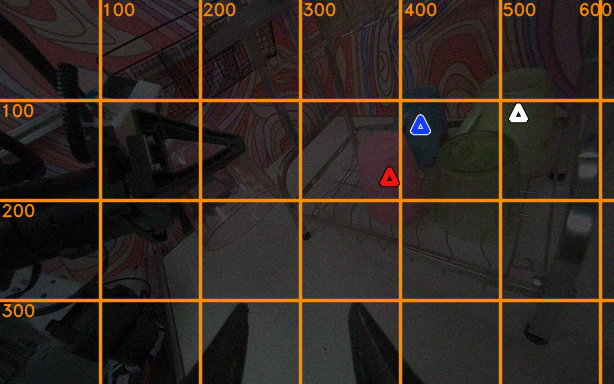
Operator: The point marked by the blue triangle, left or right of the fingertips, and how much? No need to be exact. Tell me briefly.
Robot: Should be 7 inches right.
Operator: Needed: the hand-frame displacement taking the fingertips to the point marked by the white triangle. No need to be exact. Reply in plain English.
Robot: 10 inches right, 2 inches up and 7 inches forward to reach the point marked by the white triangle.
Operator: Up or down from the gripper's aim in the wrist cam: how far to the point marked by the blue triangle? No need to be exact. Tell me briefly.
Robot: I'd say 1 inch up.
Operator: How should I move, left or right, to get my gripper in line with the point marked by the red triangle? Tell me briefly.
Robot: Right, judging by the image.
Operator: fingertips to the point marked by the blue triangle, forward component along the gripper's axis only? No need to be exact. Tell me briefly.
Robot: 10 inches ahead.
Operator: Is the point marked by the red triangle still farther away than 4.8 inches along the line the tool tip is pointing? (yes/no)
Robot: Yes.
